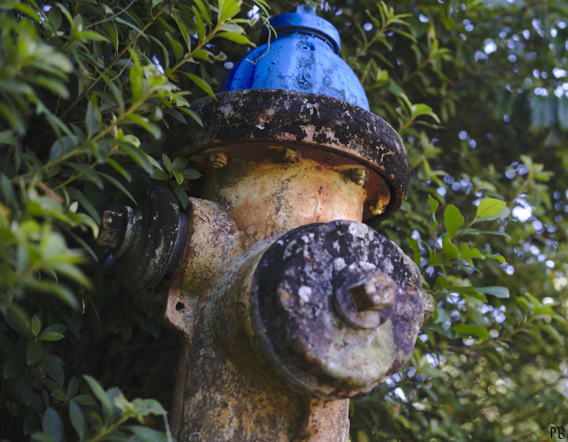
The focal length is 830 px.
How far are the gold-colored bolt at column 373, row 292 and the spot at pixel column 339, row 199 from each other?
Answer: Approximately 6.9 in.
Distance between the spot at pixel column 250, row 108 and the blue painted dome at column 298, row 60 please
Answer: Just about 3.7 in.
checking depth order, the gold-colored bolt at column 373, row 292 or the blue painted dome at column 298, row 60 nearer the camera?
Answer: That's the gold-colored bolt.
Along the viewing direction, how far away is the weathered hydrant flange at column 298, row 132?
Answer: I'd estimate 31.7 in.
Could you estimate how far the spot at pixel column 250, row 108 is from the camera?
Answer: Looks like 32.1 in.
